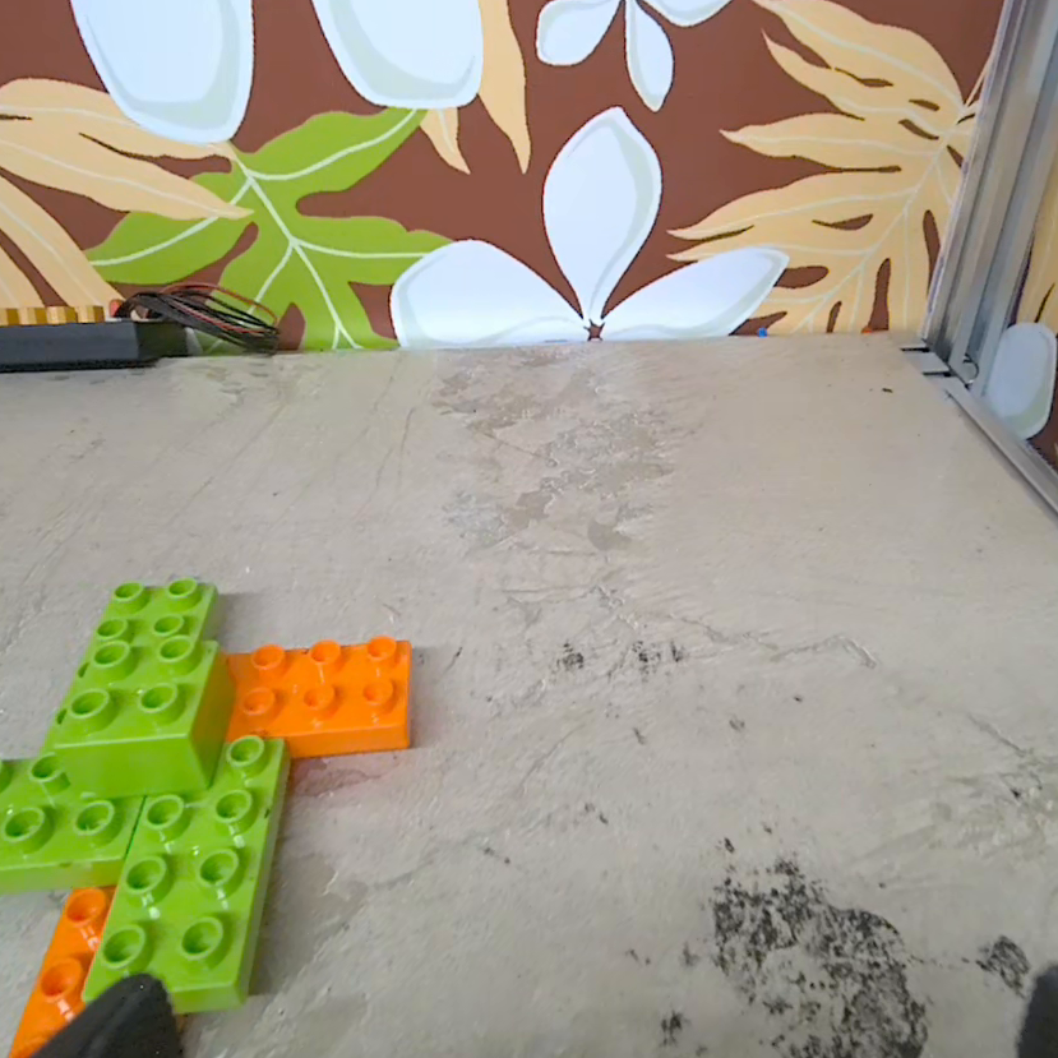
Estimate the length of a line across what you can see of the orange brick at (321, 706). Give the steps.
Physical size ≈ 3.0 cm
Edges: (316, 644), (325, 754)
Apparent size = √((325 − 316)² + (754 − 644)²) = 110 px
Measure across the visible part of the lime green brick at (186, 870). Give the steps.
Physical size ≈ 3.4 cm
Edges: (127, 860), (267, 885)
Apparent size = √((267 − 127)² + (885 − 860)²) = 142 px
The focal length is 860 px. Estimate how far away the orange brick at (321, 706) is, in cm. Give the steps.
Depth = focal length × physical size / apparent size = 860 × 3.0 / 110 = 23.5 cm
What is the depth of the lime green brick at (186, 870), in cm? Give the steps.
Depth = focal length × physical size / apparent size = 860 × 3.4 / 142 = 20.6 cm
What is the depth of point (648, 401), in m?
0.421
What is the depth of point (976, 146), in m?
0.474
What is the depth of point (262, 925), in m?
0.214
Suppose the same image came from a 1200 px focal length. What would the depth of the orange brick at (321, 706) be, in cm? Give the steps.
Depth = focal length × physical size / apparent size = 1200 × 3.0 / 110 = 32.7 cm
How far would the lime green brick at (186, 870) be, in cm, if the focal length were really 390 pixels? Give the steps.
Depth = focal length × physical size / apparent size = 390 × 3.4 / 142 = 9.3 cm
